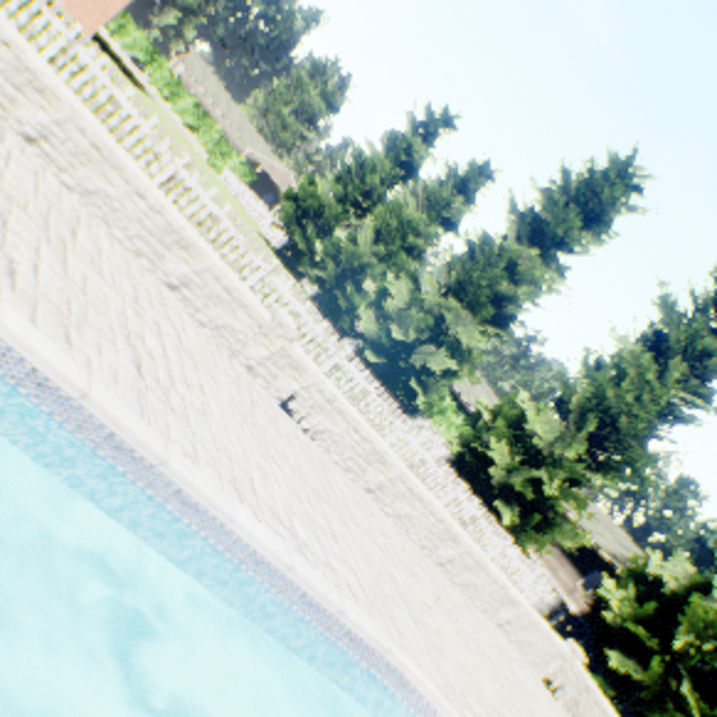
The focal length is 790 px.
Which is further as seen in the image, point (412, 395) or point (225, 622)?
point (412, 395)

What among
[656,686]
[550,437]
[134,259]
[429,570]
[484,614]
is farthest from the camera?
[550,437]

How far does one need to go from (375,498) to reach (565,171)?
21021 millimetres

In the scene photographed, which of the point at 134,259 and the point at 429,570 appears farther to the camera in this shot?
the point at 429,570

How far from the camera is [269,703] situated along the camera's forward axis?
25.4ft

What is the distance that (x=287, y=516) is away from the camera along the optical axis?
8070 millimetres

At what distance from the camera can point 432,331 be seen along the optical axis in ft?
100

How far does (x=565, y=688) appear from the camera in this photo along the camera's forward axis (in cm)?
1688

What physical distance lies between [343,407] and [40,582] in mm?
6672

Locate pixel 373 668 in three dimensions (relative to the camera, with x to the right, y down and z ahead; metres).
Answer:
(0.14, 3.23, 7.98)

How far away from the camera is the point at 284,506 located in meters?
8.26

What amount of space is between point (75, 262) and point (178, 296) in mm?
3009

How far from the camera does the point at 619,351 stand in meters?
22.5

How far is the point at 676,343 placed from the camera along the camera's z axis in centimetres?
2271

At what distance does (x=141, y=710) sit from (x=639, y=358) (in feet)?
60.8

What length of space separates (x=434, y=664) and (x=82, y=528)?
16.1 ft

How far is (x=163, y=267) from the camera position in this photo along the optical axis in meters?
10.5

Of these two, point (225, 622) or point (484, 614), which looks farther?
point (484, 614)

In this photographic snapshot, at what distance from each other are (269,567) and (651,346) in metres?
19.4

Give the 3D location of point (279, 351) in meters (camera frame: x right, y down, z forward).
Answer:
(-1.18, -0.07, 11.66)

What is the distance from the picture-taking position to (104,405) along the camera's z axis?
224 inches

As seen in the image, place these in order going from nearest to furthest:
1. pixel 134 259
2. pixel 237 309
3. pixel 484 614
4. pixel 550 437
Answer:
pixel 134 259, pixel 237 309, pixel 484 614, pixel 550 437

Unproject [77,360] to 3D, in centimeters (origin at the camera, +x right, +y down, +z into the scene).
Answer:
(-215, 4, 596)
